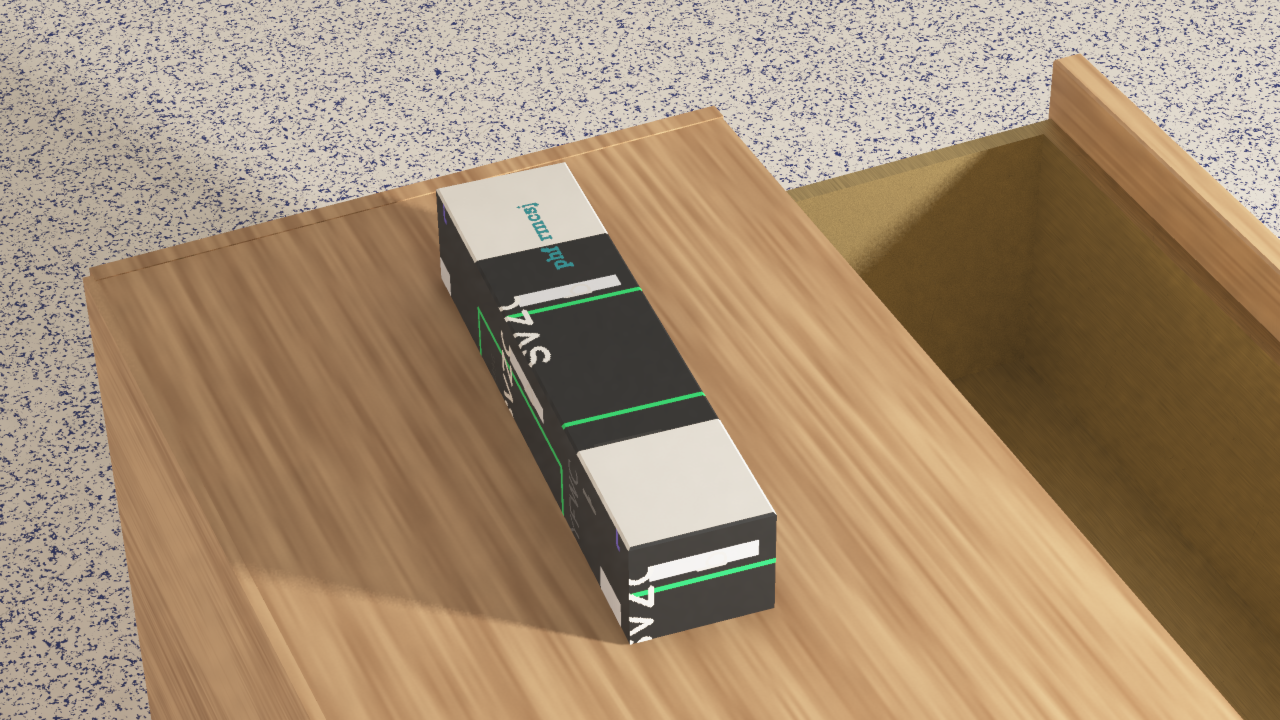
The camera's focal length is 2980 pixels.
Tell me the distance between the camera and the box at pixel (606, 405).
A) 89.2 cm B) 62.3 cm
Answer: A
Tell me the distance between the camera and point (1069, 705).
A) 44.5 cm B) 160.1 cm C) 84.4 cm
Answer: C
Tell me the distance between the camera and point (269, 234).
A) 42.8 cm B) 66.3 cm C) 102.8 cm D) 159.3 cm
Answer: C
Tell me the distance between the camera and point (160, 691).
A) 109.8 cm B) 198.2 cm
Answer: A
